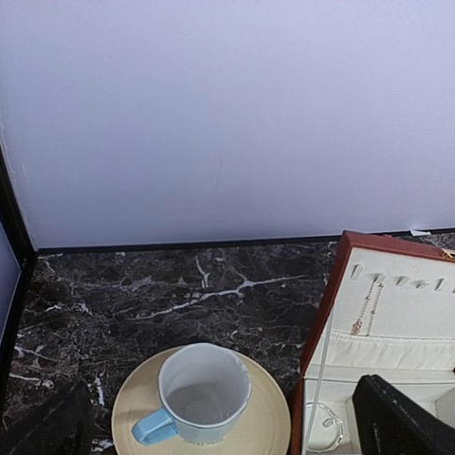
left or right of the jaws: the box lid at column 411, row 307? right
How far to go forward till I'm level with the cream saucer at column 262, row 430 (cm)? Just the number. 13.7
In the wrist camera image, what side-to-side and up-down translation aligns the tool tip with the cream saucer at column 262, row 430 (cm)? right: 4.7 and down: 25.3
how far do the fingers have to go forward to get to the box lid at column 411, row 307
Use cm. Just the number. 17.8
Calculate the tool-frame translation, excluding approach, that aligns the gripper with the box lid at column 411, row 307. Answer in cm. right: 20.4 and down: 11.1
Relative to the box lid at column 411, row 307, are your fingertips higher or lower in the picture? lower
